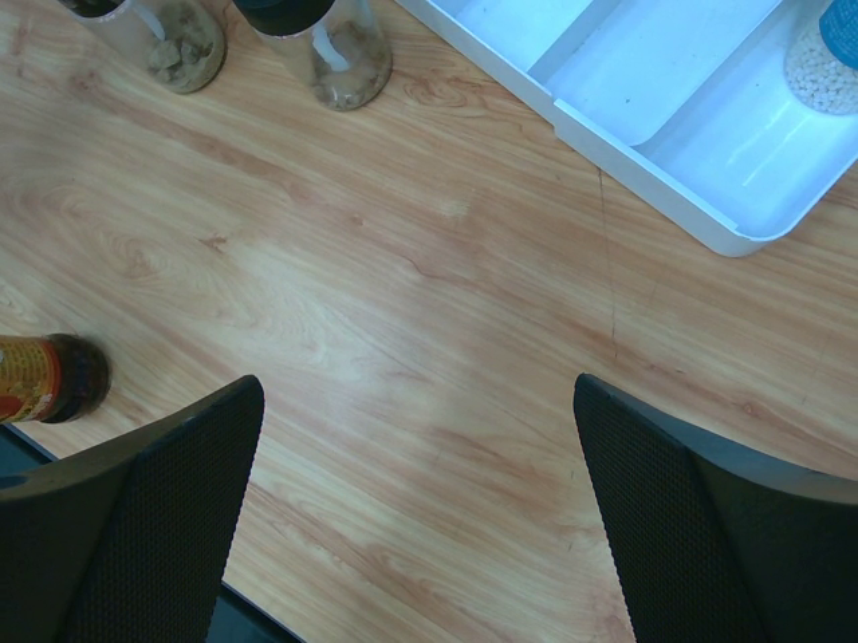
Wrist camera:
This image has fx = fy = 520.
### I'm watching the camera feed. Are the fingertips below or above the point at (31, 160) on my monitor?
In the photo, the fingertips are below the point at (31, 160).

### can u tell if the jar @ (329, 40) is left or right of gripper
Left, no doubt.

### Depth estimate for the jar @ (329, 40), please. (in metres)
About 0.293 m.

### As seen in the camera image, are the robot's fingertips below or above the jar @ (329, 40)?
In the camera image, the robot's fingertips are below the jar @ (329, 40).

